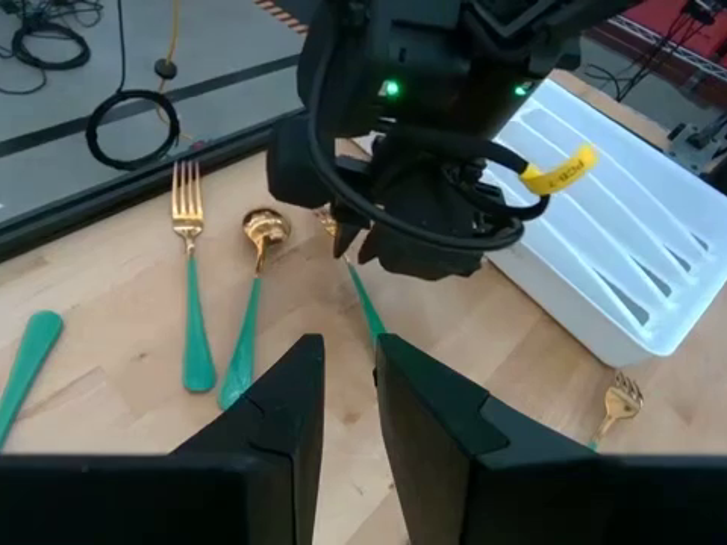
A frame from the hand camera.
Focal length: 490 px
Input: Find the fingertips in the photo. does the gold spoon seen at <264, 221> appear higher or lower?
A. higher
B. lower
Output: A
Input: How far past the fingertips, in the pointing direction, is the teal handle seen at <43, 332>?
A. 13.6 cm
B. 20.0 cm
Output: B
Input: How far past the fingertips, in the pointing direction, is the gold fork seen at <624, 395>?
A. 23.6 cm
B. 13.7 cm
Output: A
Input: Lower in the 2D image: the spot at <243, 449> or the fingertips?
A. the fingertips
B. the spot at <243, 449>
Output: B
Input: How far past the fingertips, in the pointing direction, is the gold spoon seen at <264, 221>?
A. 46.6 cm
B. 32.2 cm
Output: B
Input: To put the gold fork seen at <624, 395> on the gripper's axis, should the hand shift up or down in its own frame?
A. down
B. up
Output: A
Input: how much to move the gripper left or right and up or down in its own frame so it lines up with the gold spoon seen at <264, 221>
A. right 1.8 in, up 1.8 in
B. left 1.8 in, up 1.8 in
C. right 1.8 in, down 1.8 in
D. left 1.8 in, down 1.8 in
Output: D
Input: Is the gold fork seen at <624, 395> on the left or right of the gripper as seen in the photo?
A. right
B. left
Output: A
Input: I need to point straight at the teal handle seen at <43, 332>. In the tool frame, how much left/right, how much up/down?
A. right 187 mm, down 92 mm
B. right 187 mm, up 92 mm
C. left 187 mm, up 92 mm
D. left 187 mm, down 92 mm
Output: D
